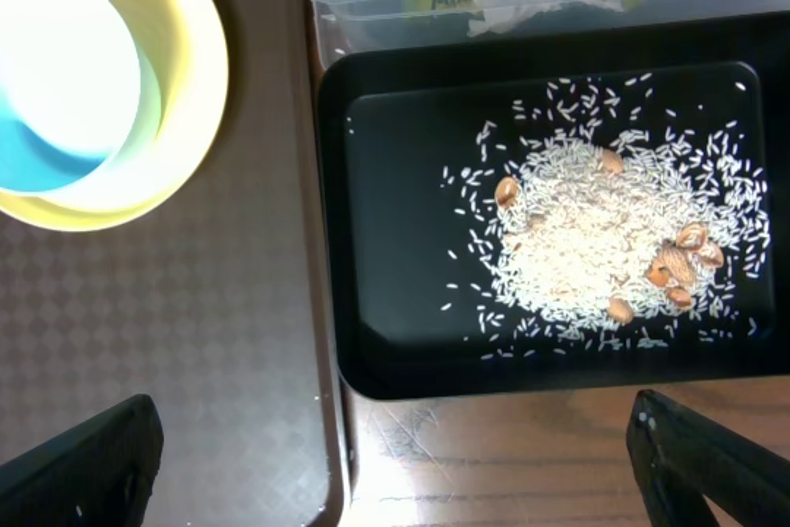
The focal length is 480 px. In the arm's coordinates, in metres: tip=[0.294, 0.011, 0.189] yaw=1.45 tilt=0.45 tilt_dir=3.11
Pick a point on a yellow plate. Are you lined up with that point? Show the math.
Yellow plate: at (176, 27)
Where the gripper would land: (400, 324)
Error right in the picture: about -0.134 m
Error up in the picture: about 0.178 m
Picture right, in the arm's axes = (cos(yaw), sin(yaw)) = (cos(1.45), sin(1.45)) = (0.121, 0.993)
Picture up, in the arm's axes = (-sin(yaw), cos(yaw)) = (-0.993, 0.121)
Move = error right * picture right + error up * picture up = -0.134 * (0.121, 0.993) + 0.178 * (-0.993, 0.121) = (-0.193, -0.112) m
Goal = tip + move = (0.294, 0.011) + (-0.193, -0.112) = (0.101, -0.101) m
Length of the move = sqrt((-0.193)^2 + (-0.112)^2) = 0.223 m
Lined up (within 0.02 m)? 0.223 >= 0.02, so no
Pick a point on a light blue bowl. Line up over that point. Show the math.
Light blue bowl: at (29, 90)
Where the gripper would land: (400, 324)
Error right in the picture: about -0.230 m
Error up in the picture: about 0.144 m
Picture right, in the arm's axes = (cos(yaw), sin(yaw)) = (cos(1.45), sin(1.45)) = (0.121, 0.993)
Picture up, in the arm's axes = (-sin(yaw), cos(yaw)) = (-0.993, 0.121)
Move = error right * picture right + error up * picture up = -0.230 * (0.121, 0.993) + 0.144 * (-0.993, 0.121) = (-0.171, -0.211) m
Goal = tip + move = (0.294, 0.011) + (-0.171, -0.211) = (0.123, -0.200) m
Length of the move = sqrt((-0.171)^2 + (-0.211)^2) = 0.272 m
Lined up before moving (within 0.02 m)? 0.272 >= 0.02, so no
